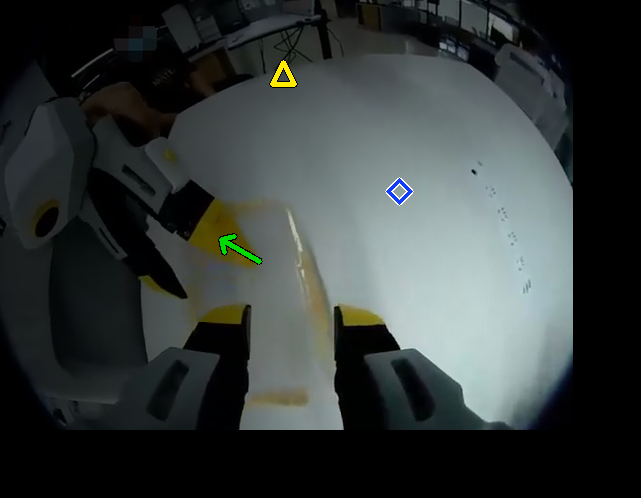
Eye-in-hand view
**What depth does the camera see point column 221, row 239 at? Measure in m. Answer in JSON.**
{"result_m": 0.103}

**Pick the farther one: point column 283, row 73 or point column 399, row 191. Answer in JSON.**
{"result": "point column 283, row 73"}

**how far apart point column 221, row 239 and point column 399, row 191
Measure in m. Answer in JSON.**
{"result_m": 0.227}

